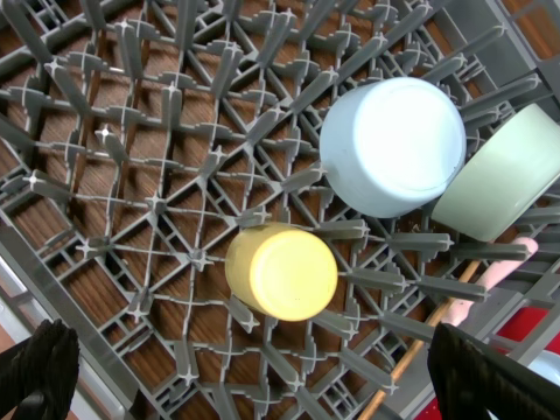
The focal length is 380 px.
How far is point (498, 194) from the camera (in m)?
0.270
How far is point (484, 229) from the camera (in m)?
0.293
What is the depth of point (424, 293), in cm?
36.8
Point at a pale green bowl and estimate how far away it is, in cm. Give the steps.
Position in the image: (529, 152)
Edges: (477, 153), (529, 206)
Apparent size = sqrt((529 - 477)^2 + (206 - 153)^2) = 74 px
Actual size: about 5.3 cm
Distance = focal length * actual size / apparent size = 380 * 5.3 / 74 = 27.2 cm
